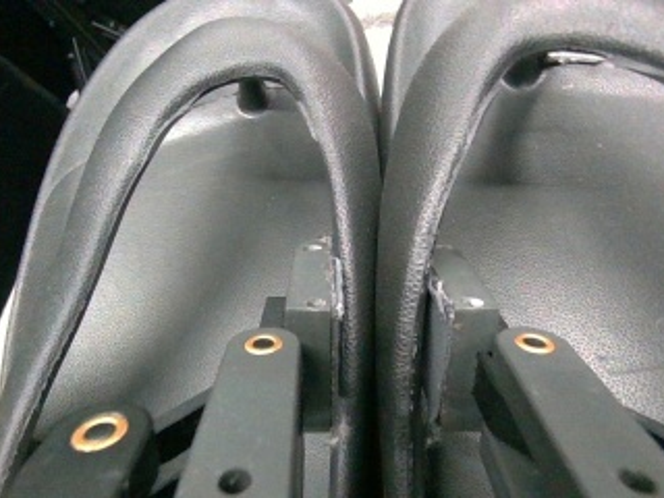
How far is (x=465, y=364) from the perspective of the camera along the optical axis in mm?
74

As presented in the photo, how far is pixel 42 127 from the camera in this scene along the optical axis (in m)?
1.13

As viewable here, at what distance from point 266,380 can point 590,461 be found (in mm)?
40

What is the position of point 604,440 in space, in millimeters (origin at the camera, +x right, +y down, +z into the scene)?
(32, 22, 52)

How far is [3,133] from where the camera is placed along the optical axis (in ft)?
3.38

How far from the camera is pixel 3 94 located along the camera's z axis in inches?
39.89

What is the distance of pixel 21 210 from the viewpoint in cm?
111.3

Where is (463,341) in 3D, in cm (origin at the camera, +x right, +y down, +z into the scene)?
(2.1, 1.5, 7.3)

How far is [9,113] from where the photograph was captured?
40.77 inches

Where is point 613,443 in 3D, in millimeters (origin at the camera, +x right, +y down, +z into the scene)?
(33, 23, 52)

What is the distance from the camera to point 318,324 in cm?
7.3

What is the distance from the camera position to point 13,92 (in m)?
1.04

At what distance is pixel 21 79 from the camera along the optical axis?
1044 mm
